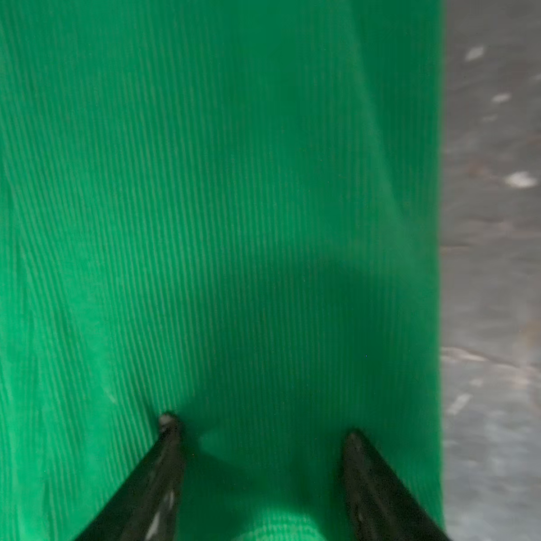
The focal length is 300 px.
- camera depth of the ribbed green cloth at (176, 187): 3.2 in
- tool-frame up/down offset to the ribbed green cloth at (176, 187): up: 2.7 in
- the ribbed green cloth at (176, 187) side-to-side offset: left: 0.9 in
